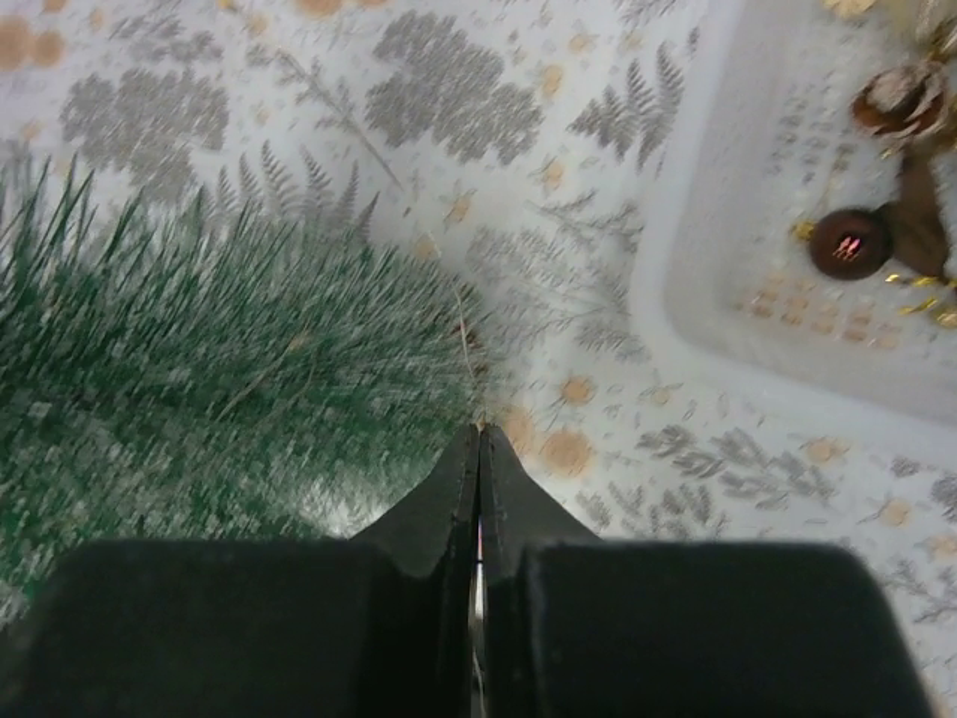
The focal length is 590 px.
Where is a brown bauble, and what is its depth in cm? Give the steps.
Pixel: (848, 246)
Opposite edges: (833, 212), (865, 276)
Span in pixels = sqrt((865 - 833)^2 + (276 - 212)^2) = 72 px
Real span ≈ 3.5 cm
Distance from the camera = focal length * real span / span in pixels = 590 * 3.5 / 72 = 28.7 cm
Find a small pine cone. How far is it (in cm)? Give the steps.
Pixel: (902, 105)
Opposite edges: (893, 69), (909, 141)
Span in pixels = sqrt((909 - 893)^2 + (141 - 69)^2) = 74 px
Real span ≈ 3.5 cm
Distance from the camera = focal length * real span / span in pixels = 590 * 3.5 / 74 = 27.9 cm
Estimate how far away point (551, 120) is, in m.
0.358
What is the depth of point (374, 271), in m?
0.384
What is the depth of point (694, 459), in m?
0.333
